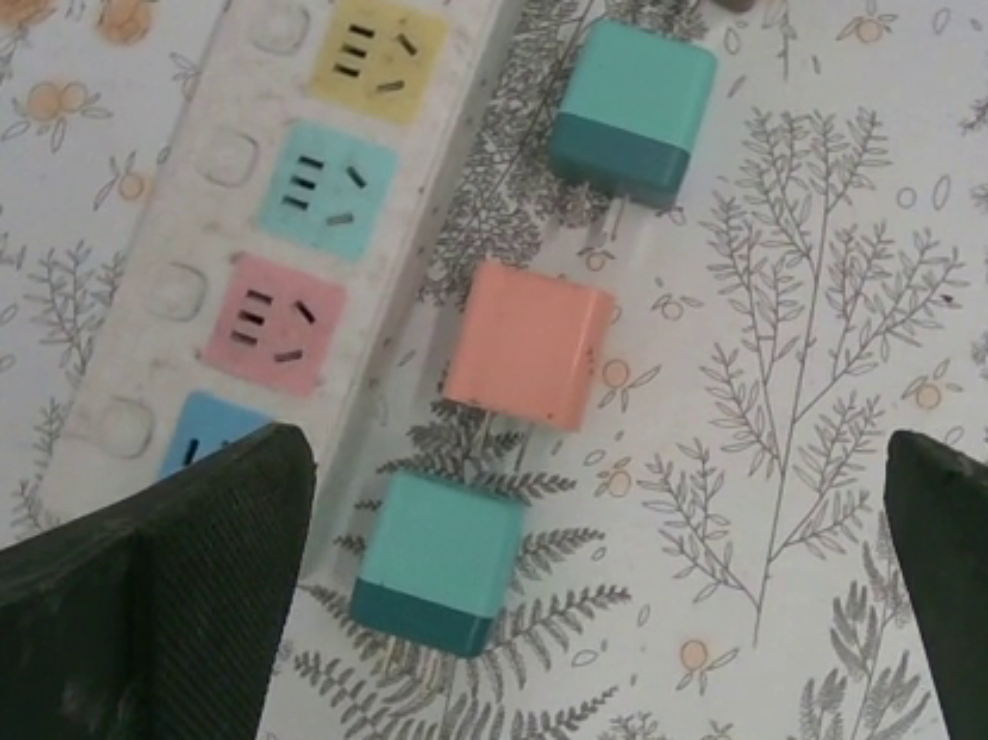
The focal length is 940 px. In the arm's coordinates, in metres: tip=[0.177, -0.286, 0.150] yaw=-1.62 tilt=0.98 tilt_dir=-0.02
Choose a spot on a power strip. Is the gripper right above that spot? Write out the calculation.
Power strip: at (291, 227)
Where the gripper would land: (618, 441)
Gap right in the image ≈ -0.093 m
Gap up in the image ≈ 0.061 m
Image right, in the arm's axes = (cos(yaw), sin(yaw)) = (cos(-1.62), sin(-1.62)) = (-0.049, -0.999)
Image up, in the arm's axes = (-sin(yaw), cos(yaw)) = (0.999, -0.049)
Move = gap right × image right + gap up × image up = -0.093 × (-0.049, -0.999) + 0.061 × (0.999, -0.049) = (0.065, 0.090) m
Goal = tip + move = (0.177, -0.286) + (0.065, 0.090) = (0.242, -0.196) m
Length of the move = √(0.065² + 0.090²) = 0.111 m
Lined up (within 0.02 m)? 0.111 ≥ 0.02, so no
